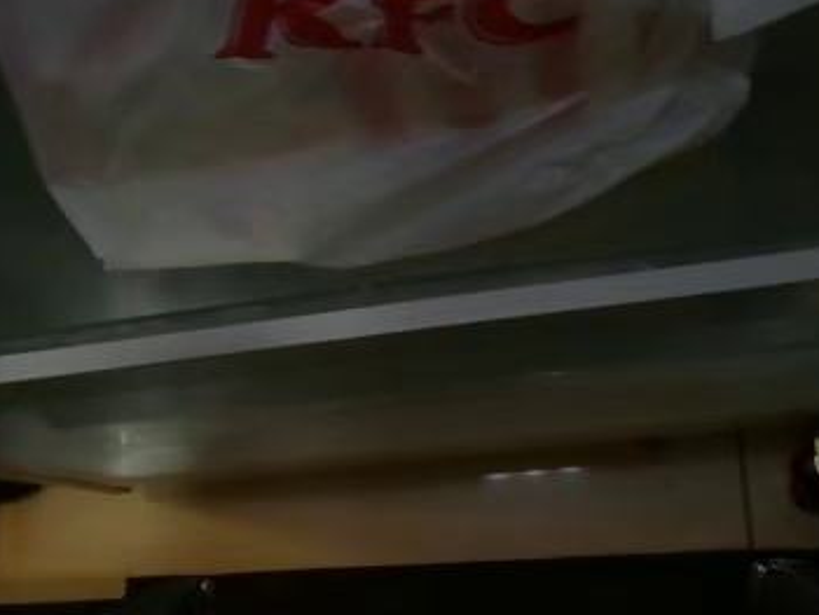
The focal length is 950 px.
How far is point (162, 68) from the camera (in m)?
0.27
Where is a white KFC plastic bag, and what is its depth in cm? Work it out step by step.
Location: (270, 64)
Opposite edges: (3, 67), (742, 67)
Apparent size = 742 - 3 = 739 px
Real size: about 22.4 cm
Depth = focal length * real size / apparent size = 950 * 22.4 / 739 = 28.8 cm
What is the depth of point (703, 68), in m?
0.27
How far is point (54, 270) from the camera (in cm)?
37.3
